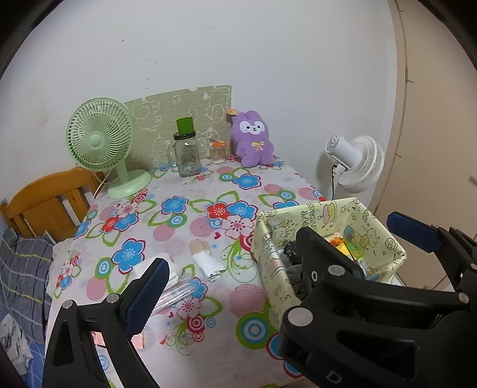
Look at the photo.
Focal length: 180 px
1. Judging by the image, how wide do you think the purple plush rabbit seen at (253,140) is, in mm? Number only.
128
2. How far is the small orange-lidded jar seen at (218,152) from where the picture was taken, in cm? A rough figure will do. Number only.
62
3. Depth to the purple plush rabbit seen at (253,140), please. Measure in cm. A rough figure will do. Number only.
59
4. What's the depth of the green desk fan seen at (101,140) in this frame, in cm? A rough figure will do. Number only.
35
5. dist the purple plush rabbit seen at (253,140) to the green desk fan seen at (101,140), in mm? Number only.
471
